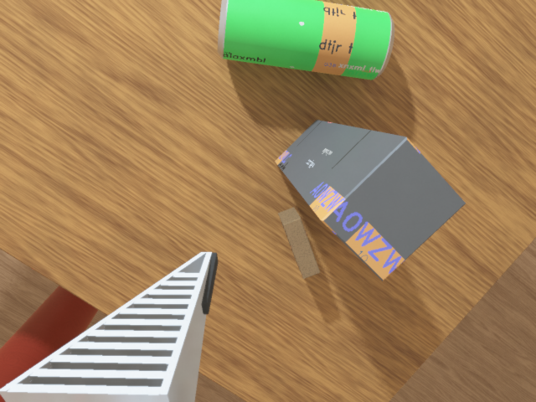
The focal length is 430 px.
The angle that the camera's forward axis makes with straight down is 14 degrees.
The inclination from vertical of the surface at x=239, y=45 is 48 degrees.
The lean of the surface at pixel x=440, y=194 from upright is 90 degrees.
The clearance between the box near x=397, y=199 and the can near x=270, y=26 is 4 centimetres.
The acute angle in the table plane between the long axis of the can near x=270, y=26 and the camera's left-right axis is 7 degrees.
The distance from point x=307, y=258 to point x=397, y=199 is 19 centimetres.
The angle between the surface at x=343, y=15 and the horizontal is 35 degrees.
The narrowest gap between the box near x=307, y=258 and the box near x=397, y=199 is 2 centimetres.
